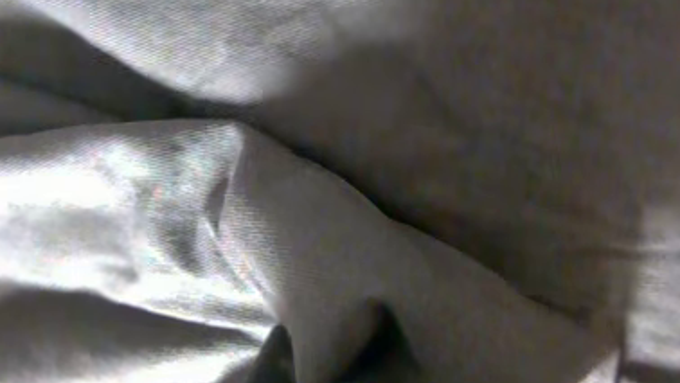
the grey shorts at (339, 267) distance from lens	92 mm.
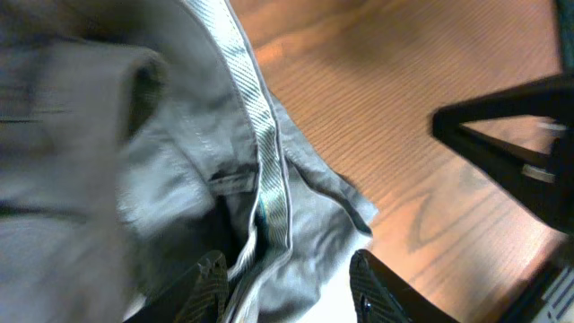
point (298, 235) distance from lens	223 mm.
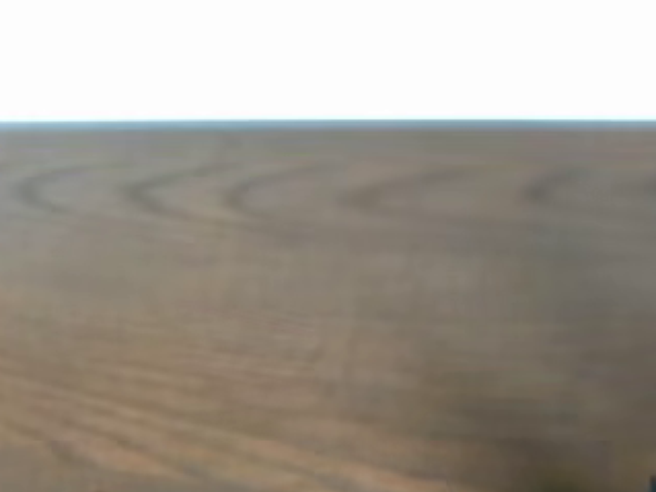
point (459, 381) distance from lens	405 mm.
